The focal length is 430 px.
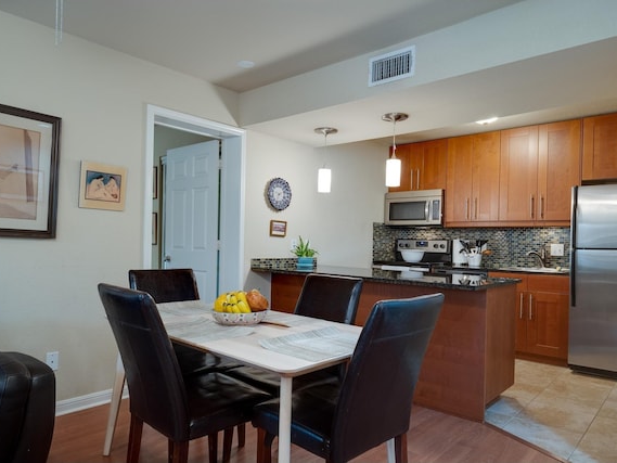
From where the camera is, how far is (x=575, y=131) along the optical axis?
404 centimetres

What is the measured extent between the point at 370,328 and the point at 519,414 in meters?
2.09

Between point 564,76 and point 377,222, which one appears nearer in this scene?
point 564,76

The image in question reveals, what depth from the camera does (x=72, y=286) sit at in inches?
107

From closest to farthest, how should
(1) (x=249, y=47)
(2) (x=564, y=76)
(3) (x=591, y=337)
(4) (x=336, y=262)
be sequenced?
1. (2) (x=564, y=76)
2. (1) (x=249, y=47)
3. (3) (x=591, y=337)
4. (4) (x=336, y=262)

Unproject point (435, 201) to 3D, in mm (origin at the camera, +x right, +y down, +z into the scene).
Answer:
(1443, -345, 4929)

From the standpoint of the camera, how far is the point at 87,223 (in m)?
2.79

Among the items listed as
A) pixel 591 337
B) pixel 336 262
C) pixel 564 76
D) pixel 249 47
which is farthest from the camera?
pixel 336 262

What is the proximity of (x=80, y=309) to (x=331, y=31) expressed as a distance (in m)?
2.29

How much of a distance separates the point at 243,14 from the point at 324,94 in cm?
84

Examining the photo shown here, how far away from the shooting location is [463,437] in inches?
95.4

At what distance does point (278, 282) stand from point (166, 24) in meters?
2.19

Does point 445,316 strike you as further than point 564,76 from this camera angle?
Yes

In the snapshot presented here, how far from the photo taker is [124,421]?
2.55 meters

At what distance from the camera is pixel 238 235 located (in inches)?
144

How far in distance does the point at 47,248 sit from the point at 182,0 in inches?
63.9

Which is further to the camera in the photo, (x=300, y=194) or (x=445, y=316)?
(x=300, y=194)

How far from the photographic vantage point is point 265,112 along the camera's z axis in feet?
11.4

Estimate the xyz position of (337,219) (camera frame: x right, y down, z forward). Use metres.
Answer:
(0.32, -0.13, 4.69)

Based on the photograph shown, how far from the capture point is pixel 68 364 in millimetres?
2708

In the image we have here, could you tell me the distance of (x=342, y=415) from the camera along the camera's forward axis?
1.32 metres

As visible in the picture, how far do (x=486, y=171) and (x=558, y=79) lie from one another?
2.27 meters

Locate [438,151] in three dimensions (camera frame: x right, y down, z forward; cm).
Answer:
(150, -92, 499)
